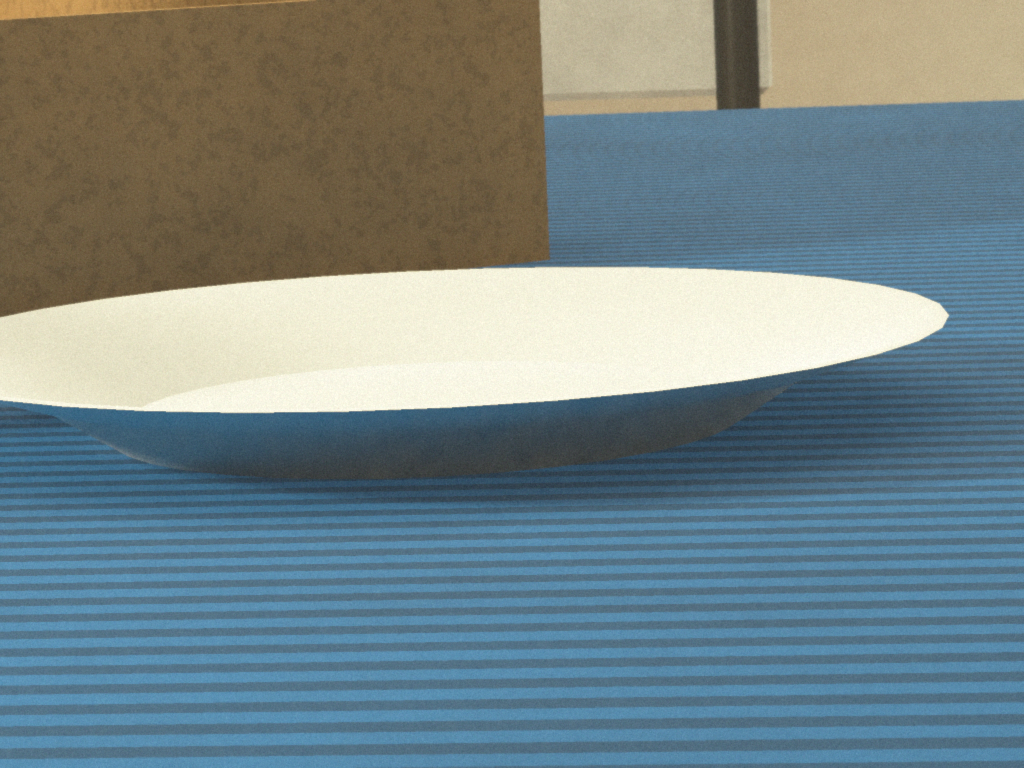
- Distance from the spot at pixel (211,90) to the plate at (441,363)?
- 19.1 cm
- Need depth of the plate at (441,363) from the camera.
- 75.1 cm
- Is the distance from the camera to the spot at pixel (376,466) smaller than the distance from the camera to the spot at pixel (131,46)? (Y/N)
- Y
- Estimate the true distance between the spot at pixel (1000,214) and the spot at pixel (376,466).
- 45.1 cm
